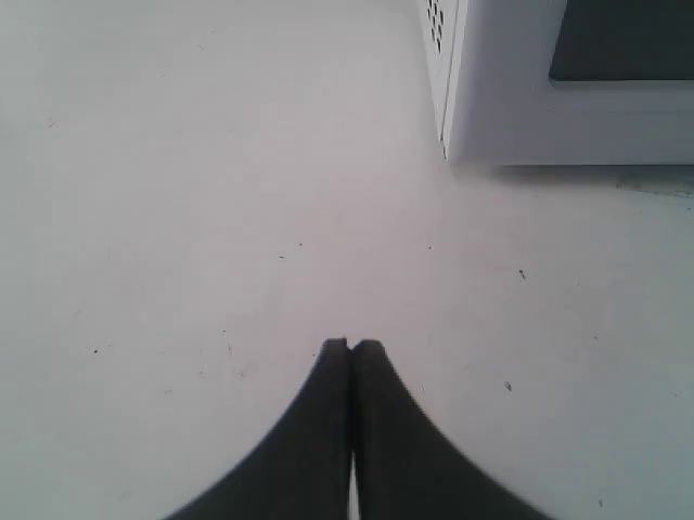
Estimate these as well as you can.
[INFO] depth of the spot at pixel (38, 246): 13.4 inches
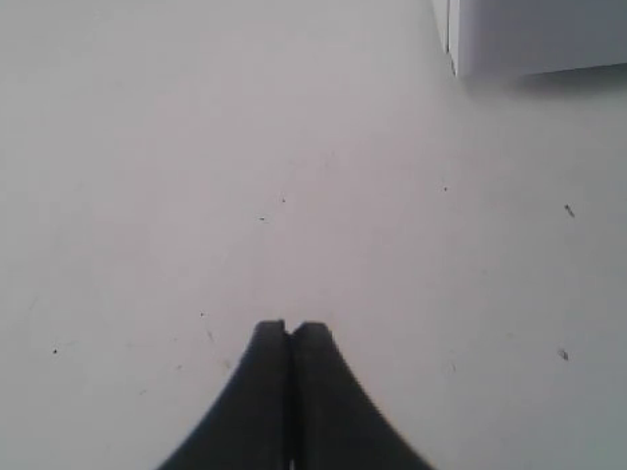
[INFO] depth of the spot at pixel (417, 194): 12.8 inches
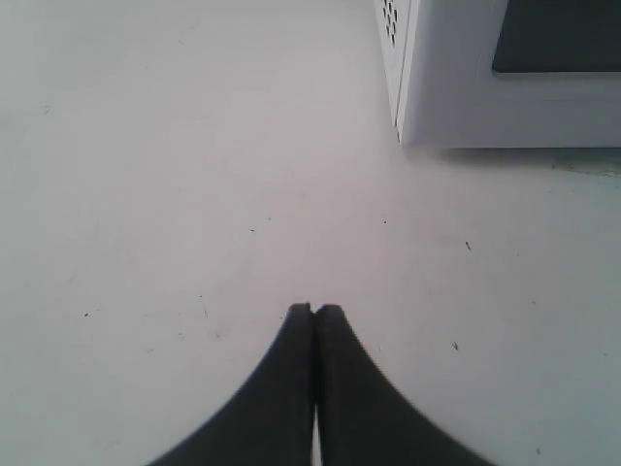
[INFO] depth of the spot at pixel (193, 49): 21.5 inches
